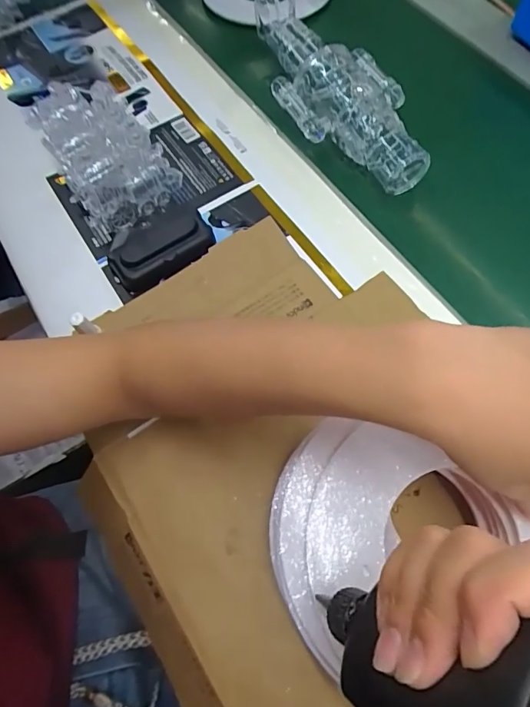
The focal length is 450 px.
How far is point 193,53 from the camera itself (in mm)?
615

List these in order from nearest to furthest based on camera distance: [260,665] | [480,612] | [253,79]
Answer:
1. [480,612]
2. [260,665]
3. [253,79]

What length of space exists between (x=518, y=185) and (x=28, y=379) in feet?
1.912

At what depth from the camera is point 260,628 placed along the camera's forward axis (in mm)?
325

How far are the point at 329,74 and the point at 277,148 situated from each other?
3.75 inches

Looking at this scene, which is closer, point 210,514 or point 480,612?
point 480,612

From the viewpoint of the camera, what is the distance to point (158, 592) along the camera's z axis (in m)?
0.349

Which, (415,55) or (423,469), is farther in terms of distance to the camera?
(415,55)

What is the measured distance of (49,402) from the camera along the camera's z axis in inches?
11.86

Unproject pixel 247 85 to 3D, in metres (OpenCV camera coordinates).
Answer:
(-0.028, -0.438, 0.737)

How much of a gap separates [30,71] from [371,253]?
1.690 ft

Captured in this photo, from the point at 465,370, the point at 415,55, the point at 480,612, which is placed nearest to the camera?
the point at 480,612

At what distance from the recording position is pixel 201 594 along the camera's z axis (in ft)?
1.117

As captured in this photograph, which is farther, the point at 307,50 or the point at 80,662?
the point at 307,50

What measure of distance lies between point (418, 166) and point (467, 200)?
0.567ft

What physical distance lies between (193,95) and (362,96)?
0.259 meters

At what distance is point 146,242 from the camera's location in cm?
45.0

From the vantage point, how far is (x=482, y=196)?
0.591 meters

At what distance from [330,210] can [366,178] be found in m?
0.078

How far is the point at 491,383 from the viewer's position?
0.205 m

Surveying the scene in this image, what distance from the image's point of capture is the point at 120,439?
389 mm

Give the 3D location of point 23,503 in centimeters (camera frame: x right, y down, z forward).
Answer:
(-25.3, 15.7, 47.2)

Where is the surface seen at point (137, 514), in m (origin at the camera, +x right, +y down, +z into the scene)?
(-0.104, 0.131, 0.368)
